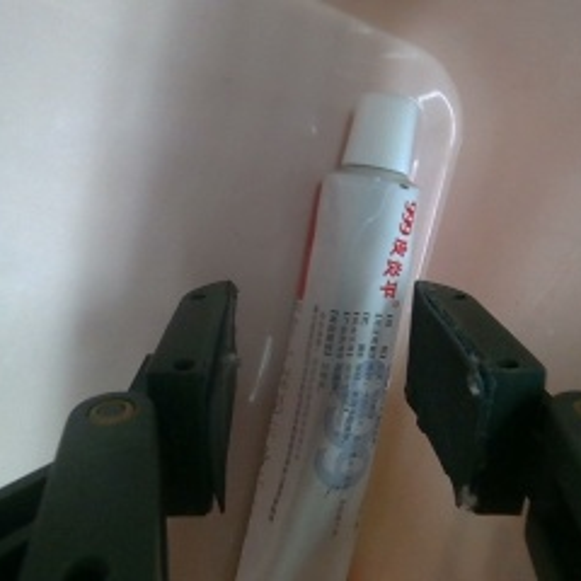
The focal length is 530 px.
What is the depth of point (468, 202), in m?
0.13
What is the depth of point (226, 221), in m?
0.12
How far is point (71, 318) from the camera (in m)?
0.11
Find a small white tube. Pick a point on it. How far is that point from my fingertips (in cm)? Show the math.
Where the fingertips would meet: pixel (318, 325), depth ~ 11.4 cm
Small white tube: pixel (325, 424), depth ~ 11.9 cm
Ahead = object depth - fingertip depth = 11.9 - 11.4 = 0.5 cm
Right of the fingertips ~ 0.2 cm
Down from the fingertips ~ 2.3 cm
Total distance = sqrt(ahead**2 + right**2 + down**2) = sqrt(0.5**2 + 0.2**2 + 2.3**2) = 2.4 cm
